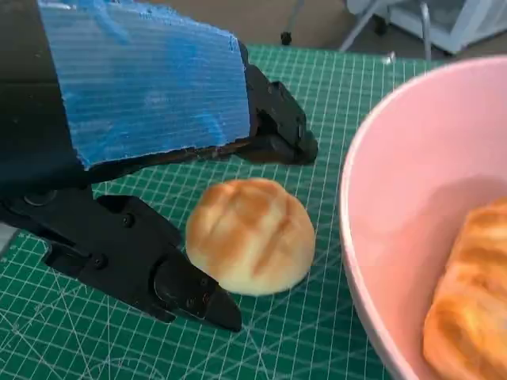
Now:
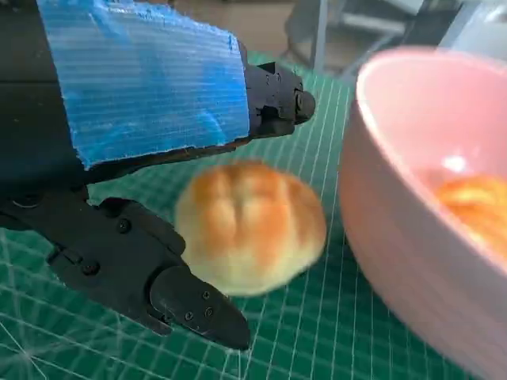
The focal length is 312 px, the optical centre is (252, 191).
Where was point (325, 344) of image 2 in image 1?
out of view
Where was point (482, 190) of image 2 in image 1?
out of view
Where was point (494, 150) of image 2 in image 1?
out of view
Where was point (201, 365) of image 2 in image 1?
out of view
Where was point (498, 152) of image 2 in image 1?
out of view
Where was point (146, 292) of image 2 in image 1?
on the gripper
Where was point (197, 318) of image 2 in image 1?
on the gripper
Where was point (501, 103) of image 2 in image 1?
out of view
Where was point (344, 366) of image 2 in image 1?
out of view
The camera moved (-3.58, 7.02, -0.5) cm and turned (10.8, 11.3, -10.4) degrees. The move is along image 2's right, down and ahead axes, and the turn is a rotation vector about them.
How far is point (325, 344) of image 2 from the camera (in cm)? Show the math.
Match in image 1: out of view, so can't triangulate
Depth by eye ≈ 14.9 cm
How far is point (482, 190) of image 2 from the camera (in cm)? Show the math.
Match in image 1: out of view, so can't triangulate
Depth by eye ≈ 17.6 cm
